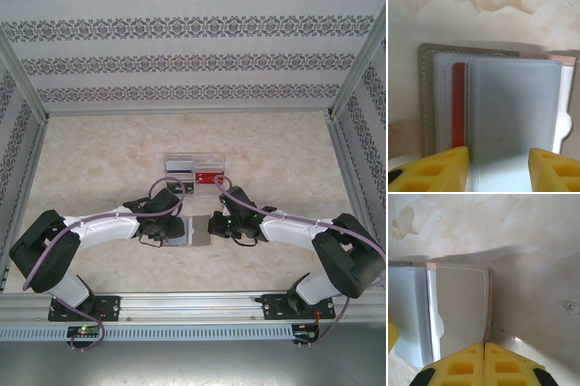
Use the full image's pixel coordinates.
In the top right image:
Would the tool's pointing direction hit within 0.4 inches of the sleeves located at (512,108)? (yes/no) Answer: no
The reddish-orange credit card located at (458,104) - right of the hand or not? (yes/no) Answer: no
